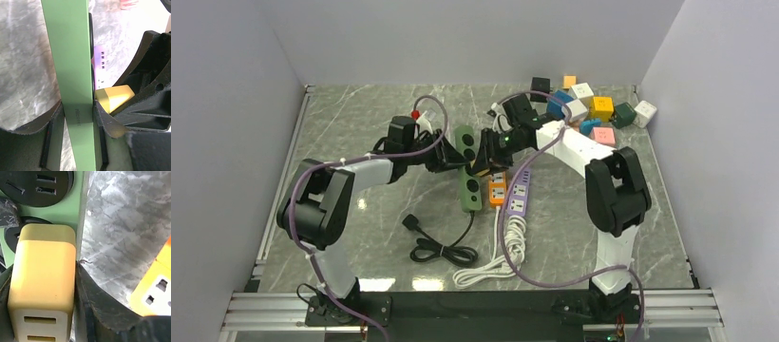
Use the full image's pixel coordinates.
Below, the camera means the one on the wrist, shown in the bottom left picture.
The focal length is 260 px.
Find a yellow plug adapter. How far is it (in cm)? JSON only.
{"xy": [41, 280], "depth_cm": 10.3}
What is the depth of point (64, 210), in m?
0.12
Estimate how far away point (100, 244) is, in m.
0.24
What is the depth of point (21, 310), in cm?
9.9
